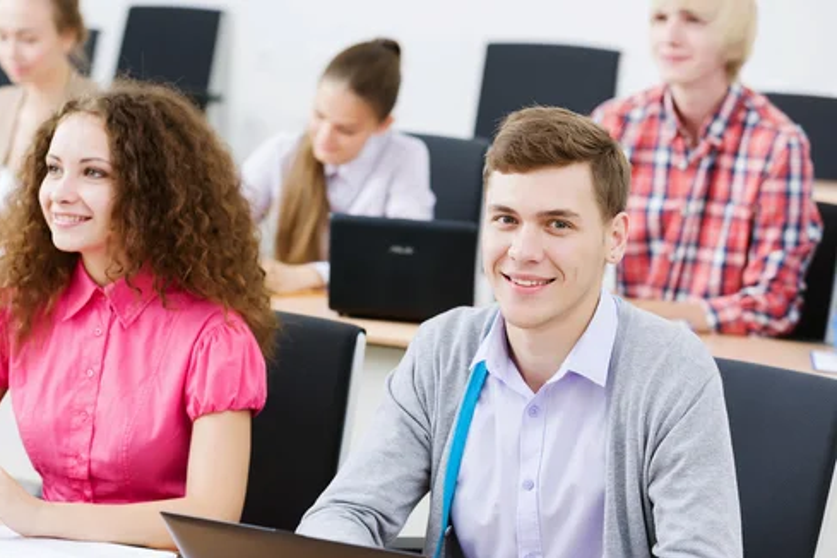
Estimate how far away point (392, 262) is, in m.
4.75
